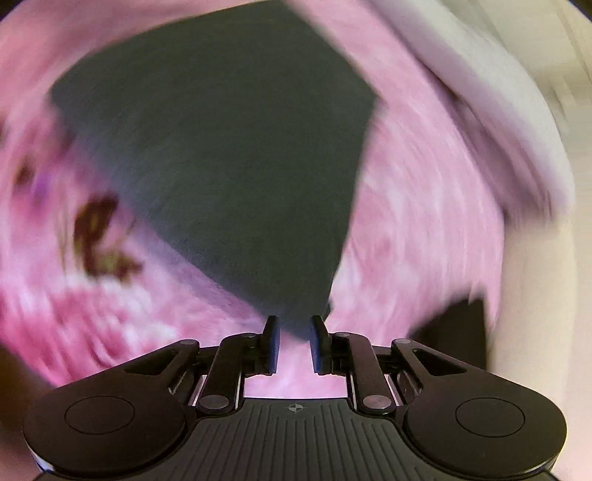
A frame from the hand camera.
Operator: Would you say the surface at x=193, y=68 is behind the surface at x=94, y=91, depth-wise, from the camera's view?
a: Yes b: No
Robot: a: Yes
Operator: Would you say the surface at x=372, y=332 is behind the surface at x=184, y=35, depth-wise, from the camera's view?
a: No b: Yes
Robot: b: Yes
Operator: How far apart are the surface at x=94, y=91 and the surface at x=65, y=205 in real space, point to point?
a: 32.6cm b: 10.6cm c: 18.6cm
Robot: b: 10.6cm
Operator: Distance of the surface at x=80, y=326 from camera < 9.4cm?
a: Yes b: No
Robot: b: No
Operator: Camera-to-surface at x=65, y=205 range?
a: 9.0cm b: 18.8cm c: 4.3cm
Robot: b: 18.8cm
